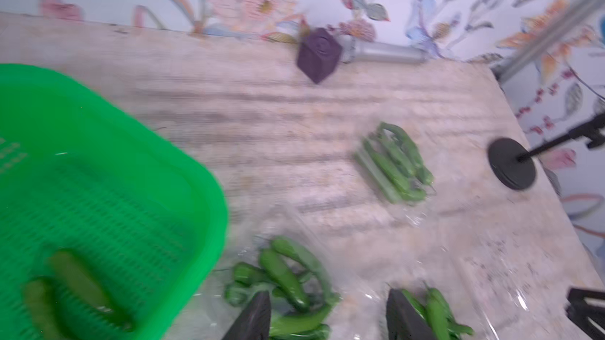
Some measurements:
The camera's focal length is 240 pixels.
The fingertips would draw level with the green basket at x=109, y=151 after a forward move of 17.8 cm.
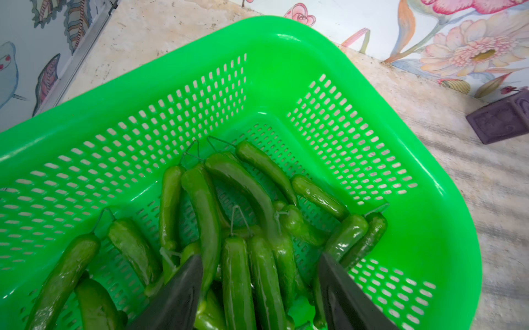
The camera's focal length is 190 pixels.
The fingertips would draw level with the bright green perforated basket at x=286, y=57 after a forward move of 12.9 cm.
